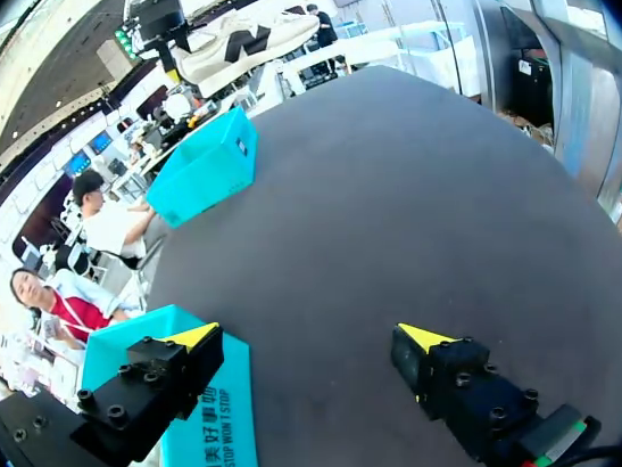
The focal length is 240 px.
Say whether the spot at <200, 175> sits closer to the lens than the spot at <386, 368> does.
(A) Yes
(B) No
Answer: B
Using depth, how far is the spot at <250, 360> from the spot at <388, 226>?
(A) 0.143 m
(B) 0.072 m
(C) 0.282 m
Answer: C
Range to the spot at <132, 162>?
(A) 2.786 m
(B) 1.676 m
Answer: A
